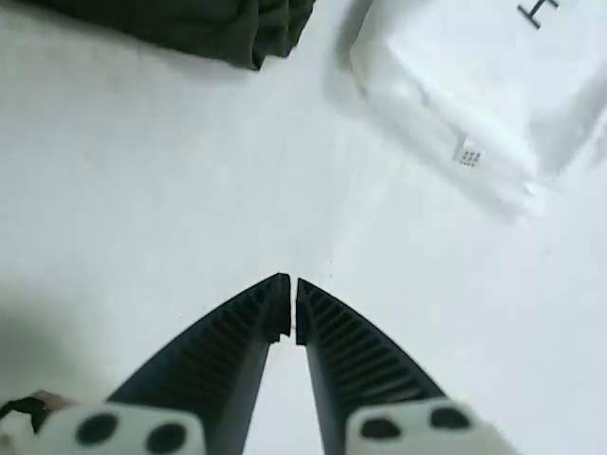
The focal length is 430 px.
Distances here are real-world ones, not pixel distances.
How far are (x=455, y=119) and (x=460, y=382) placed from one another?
16.5 centimetres

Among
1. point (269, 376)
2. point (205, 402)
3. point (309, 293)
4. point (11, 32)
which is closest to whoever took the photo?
point (205, 402)

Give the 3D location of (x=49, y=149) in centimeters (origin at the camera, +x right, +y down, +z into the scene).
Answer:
(-12.6, -3.8, 20.6)

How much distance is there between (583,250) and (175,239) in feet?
0.833

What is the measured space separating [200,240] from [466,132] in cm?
15.0

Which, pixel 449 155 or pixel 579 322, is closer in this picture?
pixel 449 155

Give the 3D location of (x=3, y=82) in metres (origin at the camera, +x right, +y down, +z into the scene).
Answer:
(-0.144, -0.067, 0.198)

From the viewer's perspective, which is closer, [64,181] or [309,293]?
[309,293]

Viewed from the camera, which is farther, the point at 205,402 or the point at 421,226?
the point at 421,226

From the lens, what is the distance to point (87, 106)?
20.7 centimetres

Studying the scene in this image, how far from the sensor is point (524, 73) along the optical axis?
0.731 feet

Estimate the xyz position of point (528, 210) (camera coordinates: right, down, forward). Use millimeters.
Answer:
(126, -10, 251)

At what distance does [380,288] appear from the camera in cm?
25.2

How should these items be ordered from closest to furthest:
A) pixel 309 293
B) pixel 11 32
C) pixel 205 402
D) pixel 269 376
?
pixel 205 402, pixel 309 293, pixel 11 32, pixel 269 376

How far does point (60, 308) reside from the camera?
21.6cm

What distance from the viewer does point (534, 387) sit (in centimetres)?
28.8

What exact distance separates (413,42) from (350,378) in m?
0.172

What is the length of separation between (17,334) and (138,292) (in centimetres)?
6.1

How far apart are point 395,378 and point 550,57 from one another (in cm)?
21.2

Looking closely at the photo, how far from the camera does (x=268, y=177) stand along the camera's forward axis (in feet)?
0.753

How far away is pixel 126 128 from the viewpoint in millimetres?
212

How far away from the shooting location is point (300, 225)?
23.7 cm

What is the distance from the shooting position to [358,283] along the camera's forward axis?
0.249m
